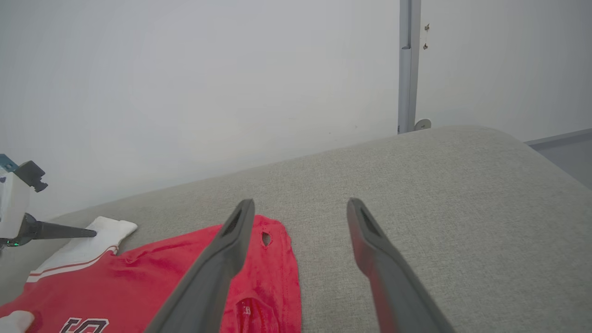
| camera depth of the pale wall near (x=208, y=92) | 51 cm |
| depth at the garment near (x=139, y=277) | 28 cm |
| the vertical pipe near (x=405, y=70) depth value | 52 cm |
